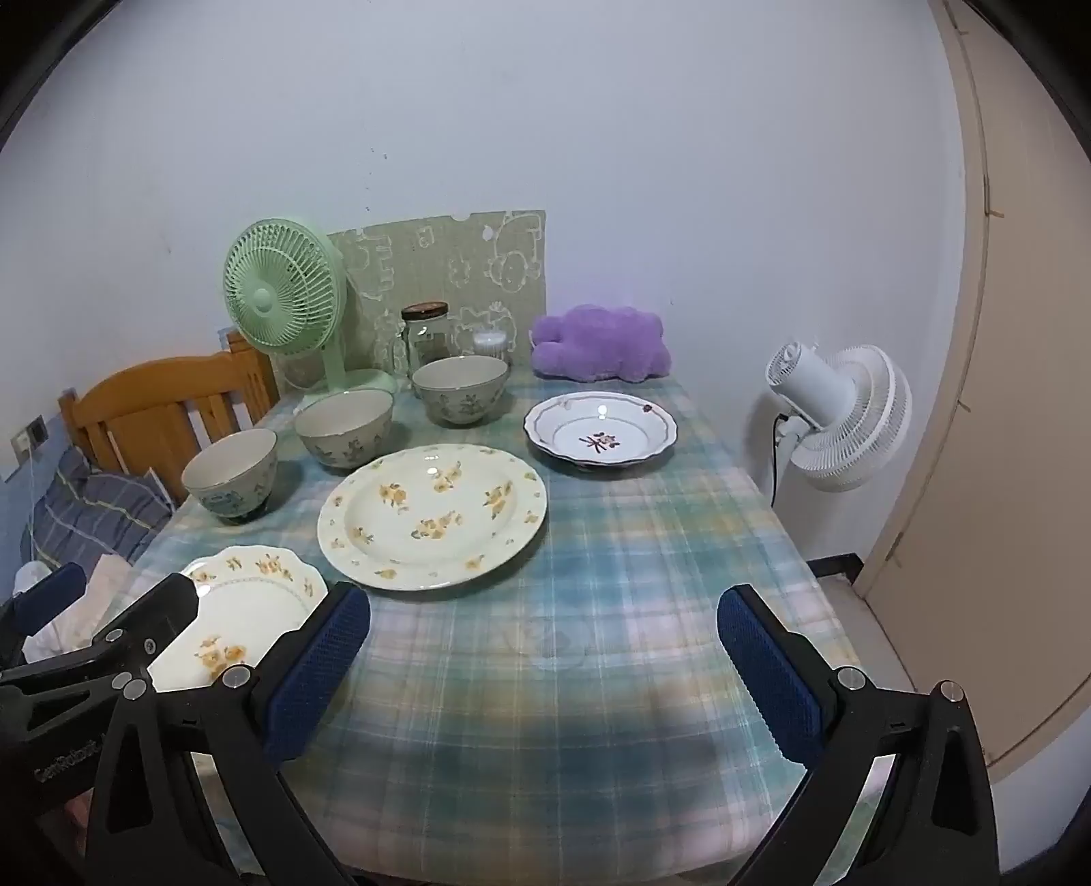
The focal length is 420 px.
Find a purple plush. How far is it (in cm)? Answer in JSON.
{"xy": [592, 343], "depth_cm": 64.2}
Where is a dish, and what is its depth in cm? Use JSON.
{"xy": [592, 429], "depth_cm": 52.3}
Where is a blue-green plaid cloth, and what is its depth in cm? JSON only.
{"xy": [554, 718], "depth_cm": 22.8}
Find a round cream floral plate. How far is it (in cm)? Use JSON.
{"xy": [422, 518], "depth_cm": 38.5}
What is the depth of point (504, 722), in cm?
22.5
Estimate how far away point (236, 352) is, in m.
0.650
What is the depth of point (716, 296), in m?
0.688
